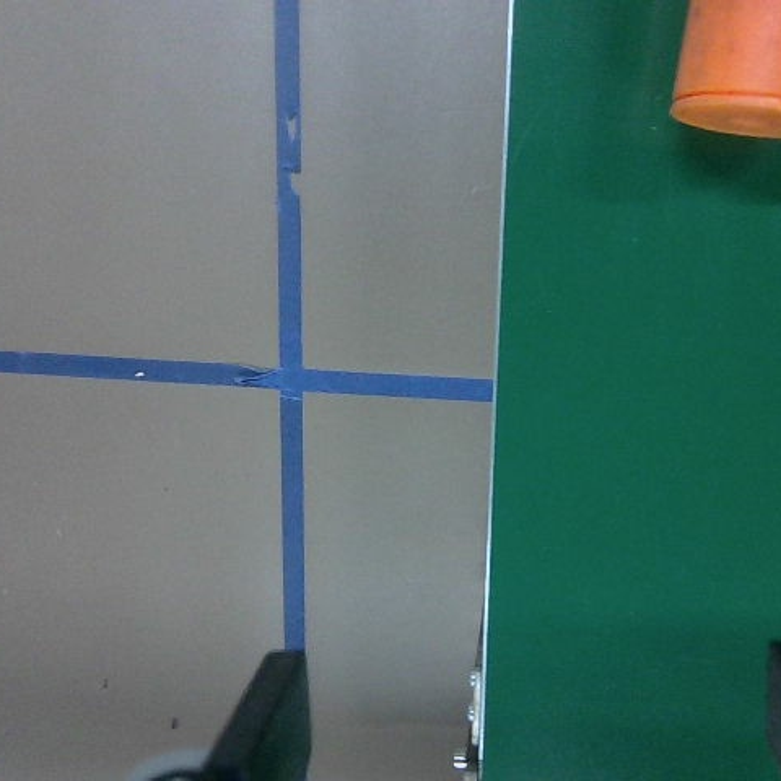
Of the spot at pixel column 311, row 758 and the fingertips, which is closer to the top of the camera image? The fingertips are nearer the top of the camera image than the spot at pixel column 311, row 758.
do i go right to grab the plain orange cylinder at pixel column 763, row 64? yes
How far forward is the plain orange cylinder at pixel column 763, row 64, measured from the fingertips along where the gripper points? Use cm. Something like 5.1 cm.
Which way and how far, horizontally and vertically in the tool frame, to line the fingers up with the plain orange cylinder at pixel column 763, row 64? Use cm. Move 6.2 cm right and 13.8 cm up.
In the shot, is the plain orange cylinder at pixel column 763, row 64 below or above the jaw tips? In the shot, the plain orange cylinder at pixel column 763, row 64 is above the jaw tips.
